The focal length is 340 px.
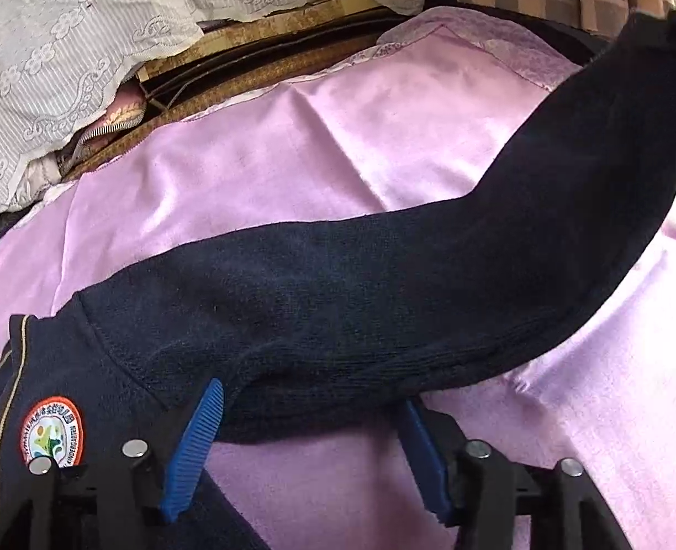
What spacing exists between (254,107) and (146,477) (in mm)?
314

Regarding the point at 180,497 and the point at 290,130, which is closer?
the point at 180,497

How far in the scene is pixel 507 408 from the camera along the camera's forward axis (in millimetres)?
99

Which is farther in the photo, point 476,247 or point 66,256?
point 66,256

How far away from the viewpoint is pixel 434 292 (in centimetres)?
13.4

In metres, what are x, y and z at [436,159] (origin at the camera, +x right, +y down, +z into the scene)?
(0.067, -0.078, 0.214)

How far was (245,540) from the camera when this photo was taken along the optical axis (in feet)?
0.25

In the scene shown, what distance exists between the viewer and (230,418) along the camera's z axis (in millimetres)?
111

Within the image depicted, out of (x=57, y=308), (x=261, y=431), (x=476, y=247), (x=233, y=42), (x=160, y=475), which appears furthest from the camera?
(x=233, y=42)

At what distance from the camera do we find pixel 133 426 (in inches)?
4.42

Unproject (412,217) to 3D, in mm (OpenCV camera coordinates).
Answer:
(40, -30, 174)

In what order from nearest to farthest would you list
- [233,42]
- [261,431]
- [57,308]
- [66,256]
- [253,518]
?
[253,518] → [261,431] → [57,308] → [66,256] → [233,42]

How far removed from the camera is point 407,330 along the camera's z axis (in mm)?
121

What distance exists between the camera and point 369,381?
105 millimetres

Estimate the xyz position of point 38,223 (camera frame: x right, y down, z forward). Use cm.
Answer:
(-34.1, -6.8, 27.4)

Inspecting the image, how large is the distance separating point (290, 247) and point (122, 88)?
46.7 centimetres

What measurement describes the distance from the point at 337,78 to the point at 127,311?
0.968 ft

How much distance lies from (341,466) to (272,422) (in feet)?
0.09

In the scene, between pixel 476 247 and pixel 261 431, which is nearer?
pixel 261 431

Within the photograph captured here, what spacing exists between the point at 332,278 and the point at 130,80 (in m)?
0.52

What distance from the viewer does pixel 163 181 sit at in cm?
24.6

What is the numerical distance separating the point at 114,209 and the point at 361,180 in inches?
8.37

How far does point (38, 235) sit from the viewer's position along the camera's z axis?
26.0 centimetres
